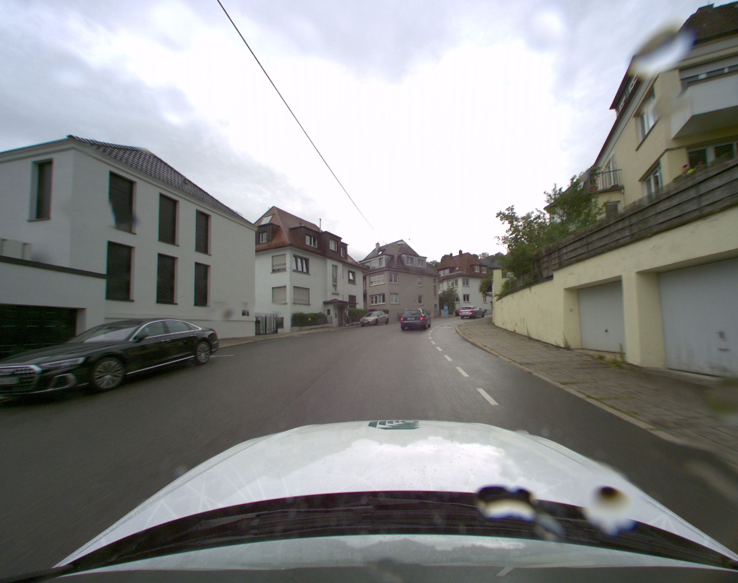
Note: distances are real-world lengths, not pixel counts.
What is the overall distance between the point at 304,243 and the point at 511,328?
22974mm

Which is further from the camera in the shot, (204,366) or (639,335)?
(204,366)

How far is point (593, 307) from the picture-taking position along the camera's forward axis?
29.0 ft

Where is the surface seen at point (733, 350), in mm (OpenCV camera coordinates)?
(6452, 1024, 4975)

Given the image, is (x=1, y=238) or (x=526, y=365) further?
(x=1, y=238)

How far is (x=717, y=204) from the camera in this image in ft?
16.9

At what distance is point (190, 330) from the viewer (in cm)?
954

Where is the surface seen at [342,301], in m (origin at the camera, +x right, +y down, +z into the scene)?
(-2.69, 1.03, 32.46)

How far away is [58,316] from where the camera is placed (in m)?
10.6

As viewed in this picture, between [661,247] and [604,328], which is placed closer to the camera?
[661,247]

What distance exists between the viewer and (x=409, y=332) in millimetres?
18125

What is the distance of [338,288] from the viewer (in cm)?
3525

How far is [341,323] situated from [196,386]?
27.5m

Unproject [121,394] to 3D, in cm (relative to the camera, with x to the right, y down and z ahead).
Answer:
(-493, 205, 647)

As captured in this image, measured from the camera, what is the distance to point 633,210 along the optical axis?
23.3 feet

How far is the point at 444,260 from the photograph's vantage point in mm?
68600

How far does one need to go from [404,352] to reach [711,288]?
24.2 feet

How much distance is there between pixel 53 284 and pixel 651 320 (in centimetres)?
1647

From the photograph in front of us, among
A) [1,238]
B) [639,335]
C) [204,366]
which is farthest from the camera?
[1,238]

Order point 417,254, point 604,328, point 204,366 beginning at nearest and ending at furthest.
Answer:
point 604,328, point 204,366, point 417,254

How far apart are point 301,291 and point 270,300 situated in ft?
9.59

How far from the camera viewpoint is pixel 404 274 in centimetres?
4804

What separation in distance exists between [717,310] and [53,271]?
16849 mm
